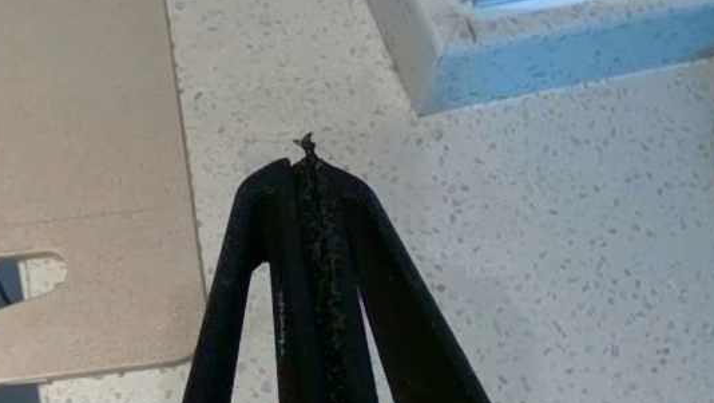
What's the range from the camera to the point at (108, 324)? Reply in plain English. Answer: 0.304 meters or so.
What's the range from the camera to the point at (492, 352)? Reply in plain English. Answer: 0.327 meters or so.
What's the range from the camera to the point at (92, 188)? Reply in plain English. Answer: 0.330 meters or so.
What's the range from the camera to the point at (35, 145)? Reply in plain English. Answer: 0.336 meters or so.
What's the range from the camera to the point at (662, 46)? Reply in plain English. Answer: 0.391 meters or so.
